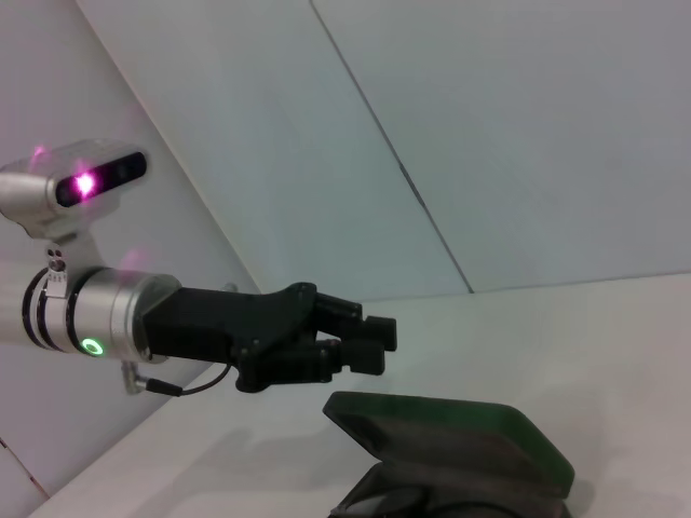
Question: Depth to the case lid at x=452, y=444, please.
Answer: ~36.3 centimetres

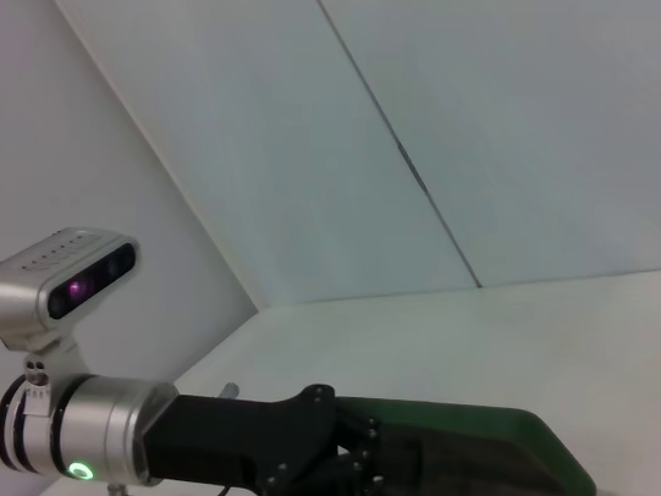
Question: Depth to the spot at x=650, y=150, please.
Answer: ~48.7 centimetres

